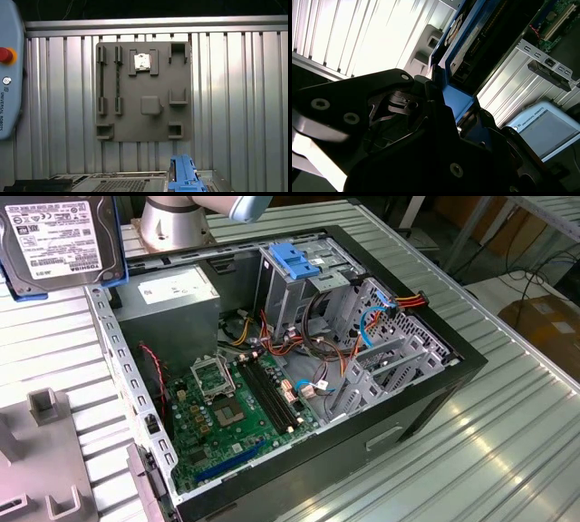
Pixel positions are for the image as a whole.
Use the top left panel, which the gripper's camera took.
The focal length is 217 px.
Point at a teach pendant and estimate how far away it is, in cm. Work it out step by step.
Pixel: (8, 68)
Endpoints: (12, 0), (12, 132)
Span in the image = 132 - 0 = 132 px
Physical span ≈ 27.4 cm
Distance from the camera = focal length · physical span / span in the image = 217 · 27.4 / 132 = 45.0 cm
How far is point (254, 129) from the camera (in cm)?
48.1
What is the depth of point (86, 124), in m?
0.480
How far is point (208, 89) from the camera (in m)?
0.481
